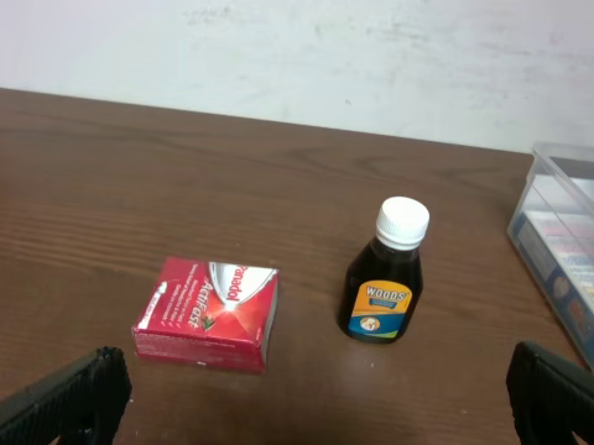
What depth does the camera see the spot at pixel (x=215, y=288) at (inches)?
Its depth is about 11.2 in.
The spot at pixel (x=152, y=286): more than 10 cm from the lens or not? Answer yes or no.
Yes.
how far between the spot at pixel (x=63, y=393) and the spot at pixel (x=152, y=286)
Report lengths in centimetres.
They're about 26.5 cm apart.
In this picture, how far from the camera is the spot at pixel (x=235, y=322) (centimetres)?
Roughly 26.4 cm.
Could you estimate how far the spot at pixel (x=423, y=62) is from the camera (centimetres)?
53.6 cm or so.
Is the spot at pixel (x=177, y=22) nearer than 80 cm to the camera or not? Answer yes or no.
Yes.
